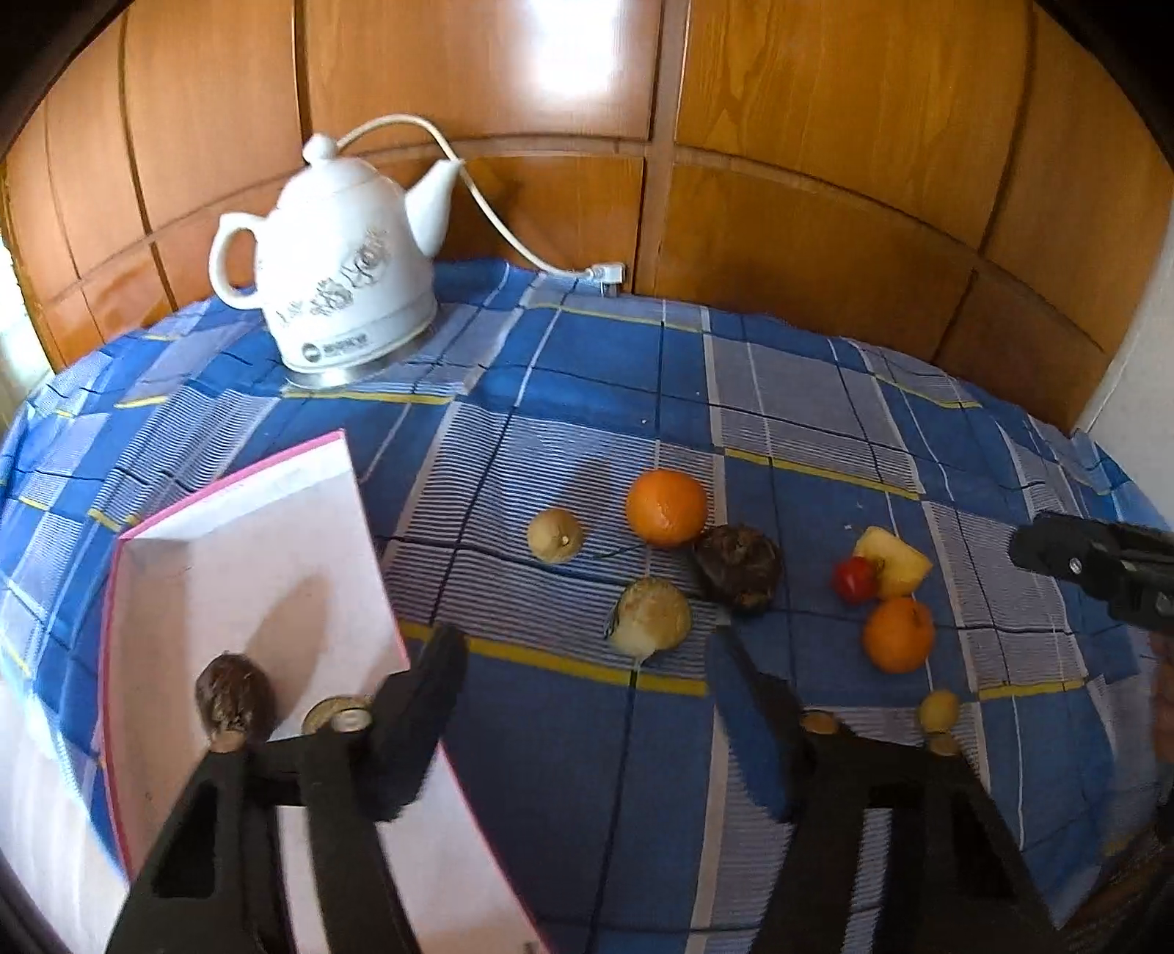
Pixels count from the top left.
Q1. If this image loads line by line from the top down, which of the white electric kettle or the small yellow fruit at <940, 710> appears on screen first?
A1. The white electric kettle.

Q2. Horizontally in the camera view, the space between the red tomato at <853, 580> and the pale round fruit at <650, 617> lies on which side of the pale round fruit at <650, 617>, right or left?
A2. Right.

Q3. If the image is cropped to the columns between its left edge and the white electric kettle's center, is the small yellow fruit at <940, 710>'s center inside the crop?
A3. No.

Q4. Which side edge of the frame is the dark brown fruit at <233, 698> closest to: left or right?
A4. Left.

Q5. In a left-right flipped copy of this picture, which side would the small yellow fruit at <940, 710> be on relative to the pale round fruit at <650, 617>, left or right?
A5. Left.

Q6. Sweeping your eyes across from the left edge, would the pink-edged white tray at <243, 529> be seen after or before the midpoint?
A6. Before.

